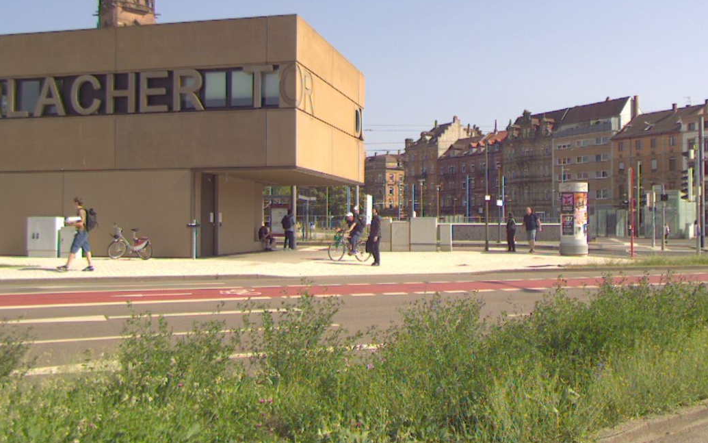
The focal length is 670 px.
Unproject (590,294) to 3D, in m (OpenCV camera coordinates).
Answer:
(2.42, 0.71, 6.85)

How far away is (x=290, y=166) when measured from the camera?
73.6ft

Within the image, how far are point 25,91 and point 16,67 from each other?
3661 millimetres

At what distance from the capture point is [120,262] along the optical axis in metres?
18.4

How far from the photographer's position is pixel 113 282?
14.0 m

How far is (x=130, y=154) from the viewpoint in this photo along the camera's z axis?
22.7 metres

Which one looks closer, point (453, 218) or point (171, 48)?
point (171, 48)

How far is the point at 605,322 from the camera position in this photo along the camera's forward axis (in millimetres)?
5704

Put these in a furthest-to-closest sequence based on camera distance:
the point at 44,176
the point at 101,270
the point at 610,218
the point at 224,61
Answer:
the point at 610,218 > the point at 44,176 > the point at 224,61 > the point at 101,270

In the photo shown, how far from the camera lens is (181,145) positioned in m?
22.2

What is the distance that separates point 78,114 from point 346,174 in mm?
10288

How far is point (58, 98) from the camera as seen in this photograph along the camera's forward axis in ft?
77.1

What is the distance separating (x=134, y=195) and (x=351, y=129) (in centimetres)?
975

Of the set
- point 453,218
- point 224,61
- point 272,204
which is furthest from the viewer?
point 453,218

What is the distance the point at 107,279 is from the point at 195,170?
7.81m

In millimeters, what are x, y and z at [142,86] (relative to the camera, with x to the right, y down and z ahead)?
(-7021, -4313, 22537)

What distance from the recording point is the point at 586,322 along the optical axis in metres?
5.86

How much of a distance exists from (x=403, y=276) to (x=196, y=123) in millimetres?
9789

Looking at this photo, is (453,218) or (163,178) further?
(453,218)

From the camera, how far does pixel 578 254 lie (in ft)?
79.1

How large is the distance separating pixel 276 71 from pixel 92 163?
23.5 feet

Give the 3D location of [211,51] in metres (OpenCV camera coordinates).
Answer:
(-4.62, -5.29, 21.90)

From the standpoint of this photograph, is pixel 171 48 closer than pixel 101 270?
No
